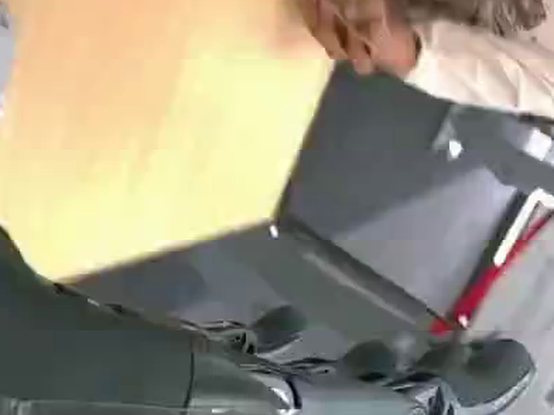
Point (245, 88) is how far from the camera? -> The camera is 65.2 centimetres from point (245, 88).
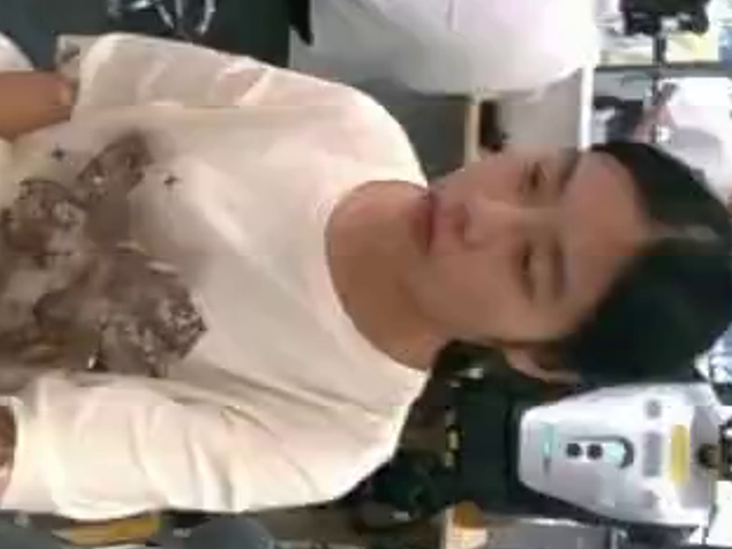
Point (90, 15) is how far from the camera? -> The camera is 221.8 centimetres from point (90, 15).
